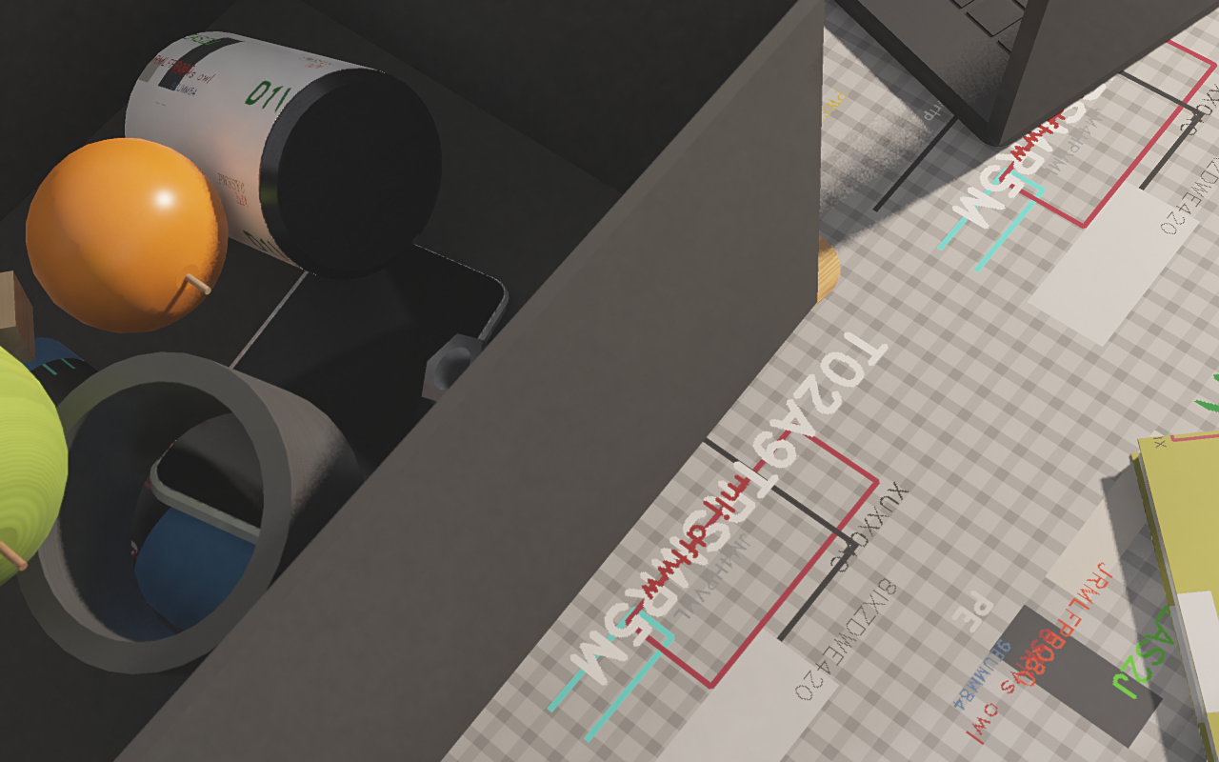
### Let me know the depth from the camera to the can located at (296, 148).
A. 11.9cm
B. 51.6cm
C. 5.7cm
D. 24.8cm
B

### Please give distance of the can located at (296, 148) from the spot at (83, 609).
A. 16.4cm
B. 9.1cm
A

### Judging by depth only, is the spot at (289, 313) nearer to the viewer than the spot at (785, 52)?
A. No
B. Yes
A

